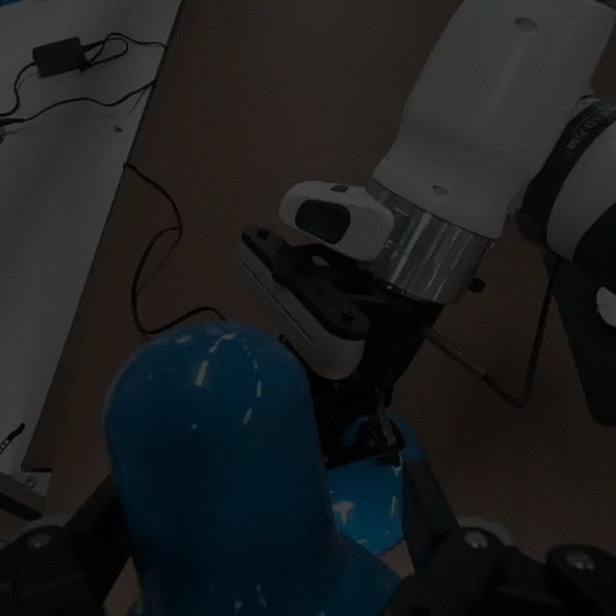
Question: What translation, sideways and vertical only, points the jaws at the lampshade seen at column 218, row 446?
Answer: 0.4 in to the left and 1.1 in up, roughly.

